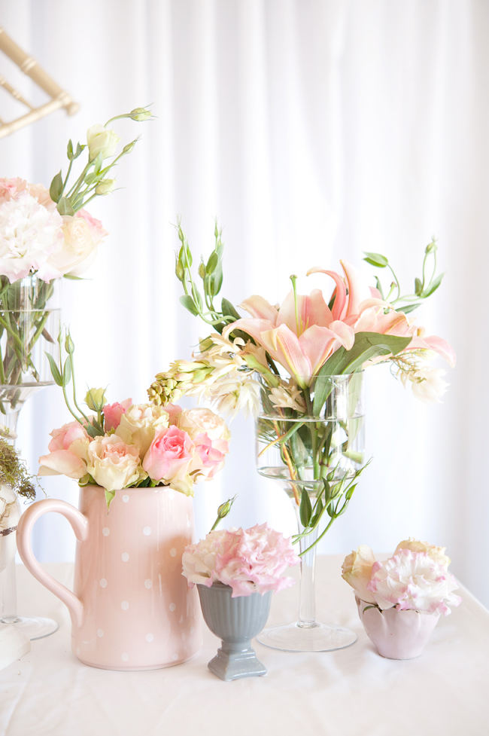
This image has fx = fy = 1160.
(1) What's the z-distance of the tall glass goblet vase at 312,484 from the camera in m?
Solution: 1.28 m.
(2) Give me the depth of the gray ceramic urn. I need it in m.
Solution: 1.18 m.
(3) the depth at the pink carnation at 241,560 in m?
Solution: 1.17 m.
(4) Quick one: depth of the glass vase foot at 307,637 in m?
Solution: 1.31 m.
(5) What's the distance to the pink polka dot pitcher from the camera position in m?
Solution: 1.21 m.
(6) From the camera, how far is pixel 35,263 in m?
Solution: 1.28 m.
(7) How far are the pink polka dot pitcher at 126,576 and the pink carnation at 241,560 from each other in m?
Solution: 0.13 m.
